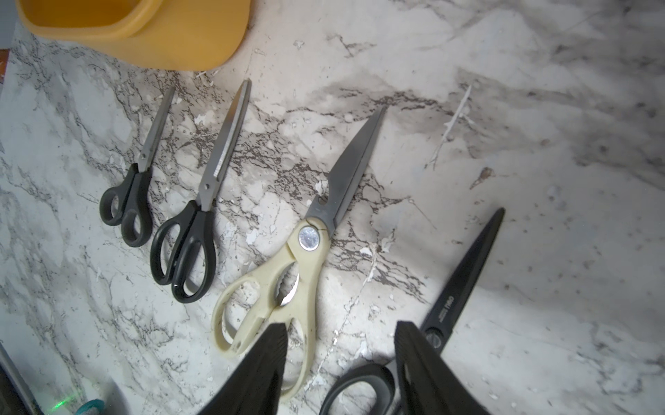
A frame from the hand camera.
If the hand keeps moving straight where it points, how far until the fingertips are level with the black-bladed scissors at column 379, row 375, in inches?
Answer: 0.7 inches.
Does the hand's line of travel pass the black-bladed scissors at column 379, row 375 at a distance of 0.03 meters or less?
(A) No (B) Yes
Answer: A
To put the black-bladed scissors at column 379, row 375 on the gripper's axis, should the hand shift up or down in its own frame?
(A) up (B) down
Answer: B
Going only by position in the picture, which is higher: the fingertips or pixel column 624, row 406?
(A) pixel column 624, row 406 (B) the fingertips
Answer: B
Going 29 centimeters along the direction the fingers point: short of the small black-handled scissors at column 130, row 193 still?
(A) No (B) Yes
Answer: A
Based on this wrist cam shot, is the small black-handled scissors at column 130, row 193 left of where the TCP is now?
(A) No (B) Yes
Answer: B
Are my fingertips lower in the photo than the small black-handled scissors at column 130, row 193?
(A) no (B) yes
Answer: B
